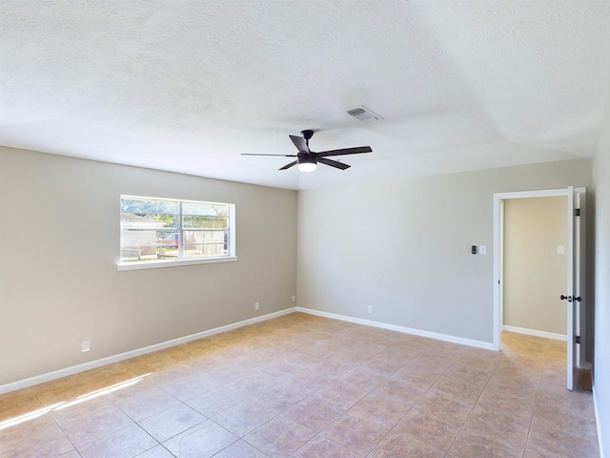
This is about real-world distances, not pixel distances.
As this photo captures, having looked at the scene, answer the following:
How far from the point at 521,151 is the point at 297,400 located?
3.65 m

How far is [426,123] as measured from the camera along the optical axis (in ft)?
9.54

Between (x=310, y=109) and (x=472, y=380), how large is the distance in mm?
3286

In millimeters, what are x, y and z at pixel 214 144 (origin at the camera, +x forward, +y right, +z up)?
(3498, -975, 913)

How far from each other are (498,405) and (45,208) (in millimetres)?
5001

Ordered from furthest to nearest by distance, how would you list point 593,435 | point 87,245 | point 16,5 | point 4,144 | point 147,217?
point 147,217 → point 87,245 → point 4,144 → point 593,435 → point 16,5

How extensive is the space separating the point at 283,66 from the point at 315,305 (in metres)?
5.11

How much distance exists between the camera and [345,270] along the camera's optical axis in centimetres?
593

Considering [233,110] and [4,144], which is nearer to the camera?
[233,110]

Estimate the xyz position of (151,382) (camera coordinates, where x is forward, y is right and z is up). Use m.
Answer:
(3.48, -1.66, -1.65)

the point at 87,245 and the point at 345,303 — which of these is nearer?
the point at 87,245

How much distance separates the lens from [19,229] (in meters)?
3.35

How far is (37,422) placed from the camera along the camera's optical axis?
9.00 feet

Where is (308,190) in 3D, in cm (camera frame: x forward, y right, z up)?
(648, 7, 77)

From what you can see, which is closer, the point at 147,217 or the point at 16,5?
the point at 16,5

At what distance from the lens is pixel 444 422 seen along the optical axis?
274 cm

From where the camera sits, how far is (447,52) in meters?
1.73

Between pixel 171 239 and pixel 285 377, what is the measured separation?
258cm

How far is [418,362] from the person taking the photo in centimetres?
401

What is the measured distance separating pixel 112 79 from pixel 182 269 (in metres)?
3.20

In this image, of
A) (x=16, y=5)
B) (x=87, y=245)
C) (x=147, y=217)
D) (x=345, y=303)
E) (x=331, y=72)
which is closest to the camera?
(x=16, y=5)

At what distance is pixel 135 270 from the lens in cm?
425

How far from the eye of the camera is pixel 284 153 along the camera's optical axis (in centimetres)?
390
